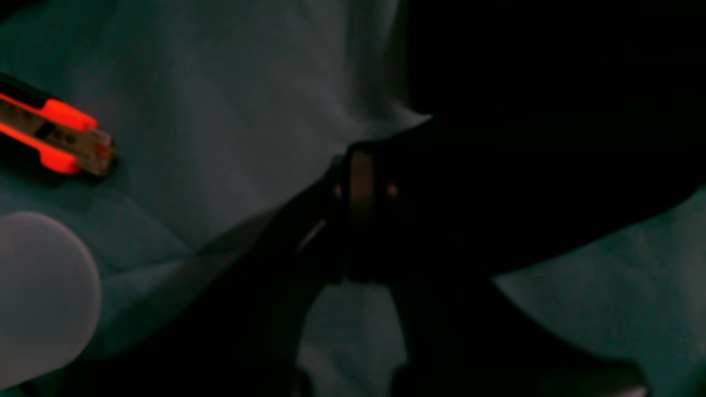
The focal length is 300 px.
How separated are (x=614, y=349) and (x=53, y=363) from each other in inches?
10.84

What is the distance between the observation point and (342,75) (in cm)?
14.3

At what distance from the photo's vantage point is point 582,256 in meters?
0.137

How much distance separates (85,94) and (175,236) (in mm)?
84

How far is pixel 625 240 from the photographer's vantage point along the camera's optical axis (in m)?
0.137

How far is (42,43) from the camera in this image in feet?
0.484

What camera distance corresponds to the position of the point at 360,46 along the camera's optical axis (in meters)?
0.142

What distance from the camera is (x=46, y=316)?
14.8 centimetres

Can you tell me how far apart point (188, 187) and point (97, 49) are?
8.3cm

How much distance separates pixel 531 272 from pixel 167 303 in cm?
17.5

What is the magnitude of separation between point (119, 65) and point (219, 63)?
50 millimetres

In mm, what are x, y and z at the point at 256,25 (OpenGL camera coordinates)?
(-50, 86, -144)

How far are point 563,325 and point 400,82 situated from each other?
13.8 cm

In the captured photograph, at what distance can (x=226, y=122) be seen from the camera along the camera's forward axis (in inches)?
5.72

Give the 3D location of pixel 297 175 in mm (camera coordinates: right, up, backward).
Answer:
(-30, 13, -144)

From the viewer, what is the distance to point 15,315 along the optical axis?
14.9cm

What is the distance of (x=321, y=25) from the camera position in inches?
5.64

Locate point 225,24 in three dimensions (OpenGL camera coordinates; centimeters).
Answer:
(-6.5, 8.6, -14.5)
